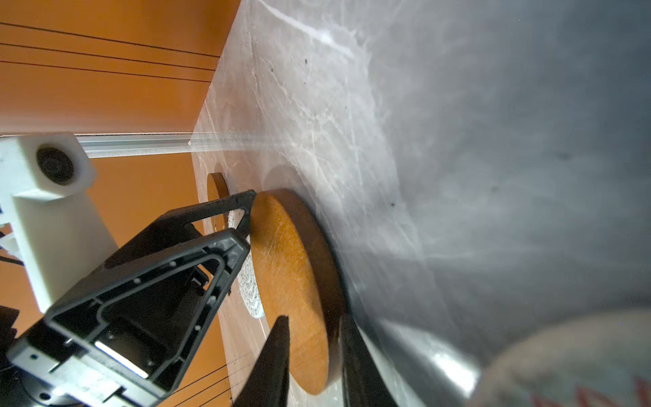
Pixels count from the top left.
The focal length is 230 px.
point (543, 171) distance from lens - 4 centimetres.
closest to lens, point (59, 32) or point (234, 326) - Point (59, 32).
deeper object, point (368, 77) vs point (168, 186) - Point (168, 186).
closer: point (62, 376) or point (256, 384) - Point (256, 384).
